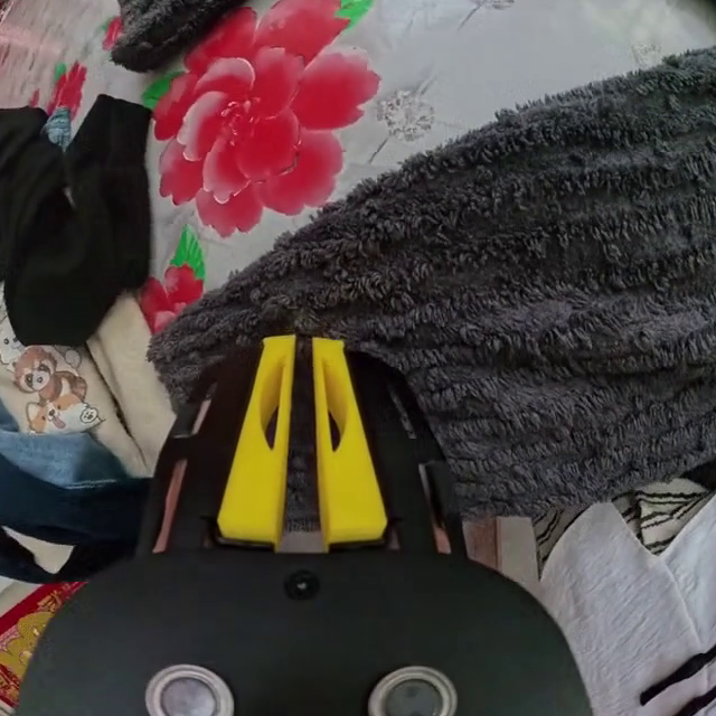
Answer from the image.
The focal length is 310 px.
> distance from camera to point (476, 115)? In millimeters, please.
Its depth is about 148 mm.
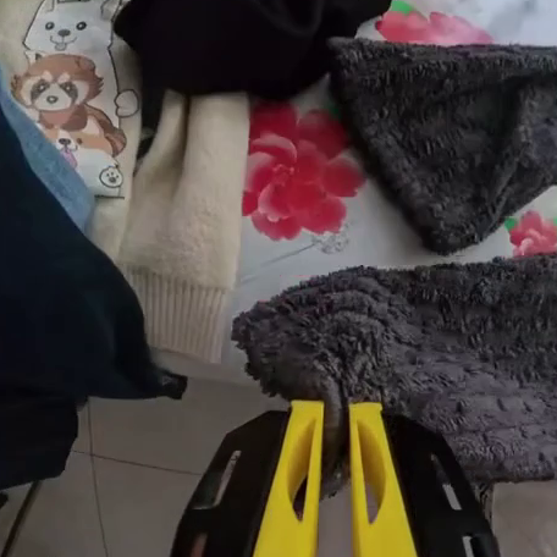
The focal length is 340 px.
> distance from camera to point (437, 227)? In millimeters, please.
Its depth is about 271 mm.
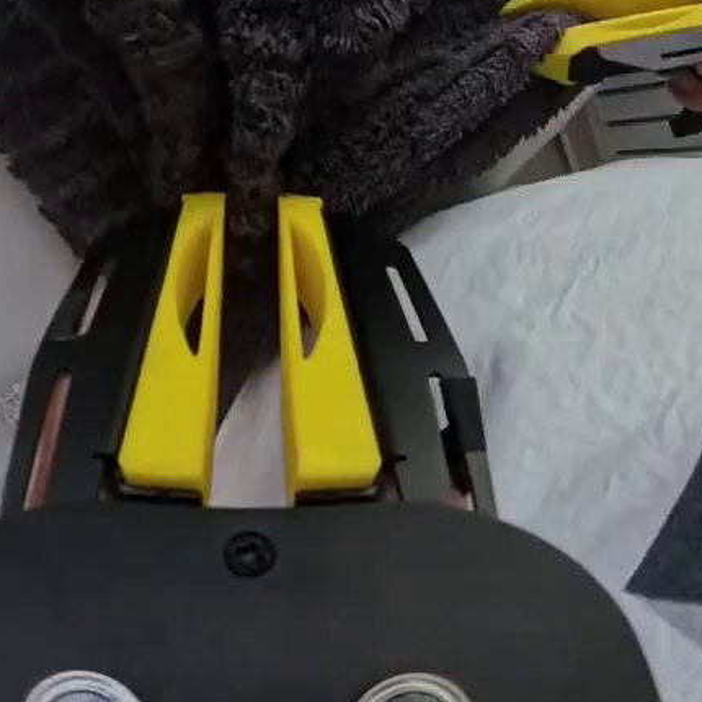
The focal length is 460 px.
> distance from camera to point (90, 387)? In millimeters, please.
Its depth is about 71 mm.
